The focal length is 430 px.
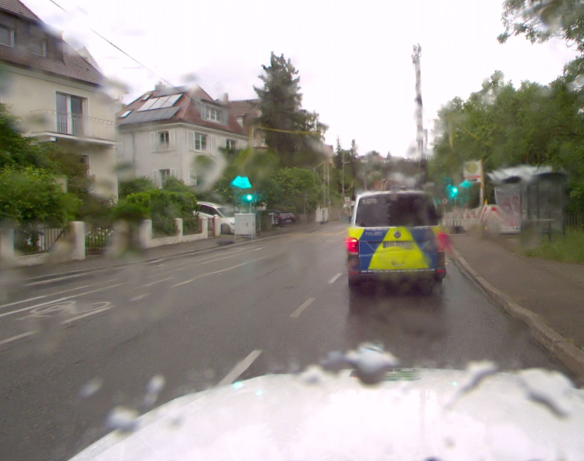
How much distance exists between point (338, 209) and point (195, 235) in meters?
40.6

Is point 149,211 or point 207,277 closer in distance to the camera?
point 207,277

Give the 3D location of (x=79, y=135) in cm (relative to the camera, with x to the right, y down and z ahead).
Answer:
(-1005, -469, 2346)

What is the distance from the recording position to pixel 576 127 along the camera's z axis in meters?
11.5

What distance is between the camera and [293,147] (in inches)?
1939

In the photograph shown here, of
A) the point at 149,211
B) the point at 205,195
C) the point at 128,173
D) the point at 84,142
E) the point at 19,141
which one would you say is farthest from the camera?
the point at 128,173

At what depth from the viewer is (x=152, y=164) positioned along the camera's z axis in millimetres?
37506

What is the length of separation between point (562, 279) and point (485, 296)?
1.76 m

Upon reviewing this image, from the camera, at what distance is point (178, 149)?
3603cm

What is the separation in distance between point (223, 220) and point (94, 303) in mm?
19815

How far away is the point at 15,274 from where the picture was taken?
12151 millimetres

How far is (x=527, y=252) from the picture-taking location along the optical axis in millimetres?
11155

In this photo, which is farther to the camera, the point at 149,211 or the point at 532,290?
the point at 149,211

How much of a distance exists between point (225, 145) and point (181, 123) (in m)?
5.32

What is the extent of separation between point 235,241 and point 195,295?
1344cm

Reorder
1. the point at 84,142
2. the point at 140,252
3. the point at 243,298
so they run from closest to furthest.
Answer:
the point at 243,298
the point at 140,252
the point at 84,142

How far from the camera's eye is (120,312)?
7.25 metres

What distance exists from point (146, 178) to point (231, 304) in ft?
107

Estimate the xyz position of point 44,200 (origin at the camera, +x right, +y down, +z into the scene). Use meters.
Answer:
(-6.80, -0.92, 13.90)

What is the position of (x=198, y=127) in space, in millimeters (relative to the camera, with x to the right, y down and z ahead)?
(-7291, -8429, 37148)

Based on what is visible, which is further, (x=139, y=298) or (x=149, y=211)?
(x=149, y=211)

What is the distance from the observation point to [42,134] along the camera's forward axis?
22.1m

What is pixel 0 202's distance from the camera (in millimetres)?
12964
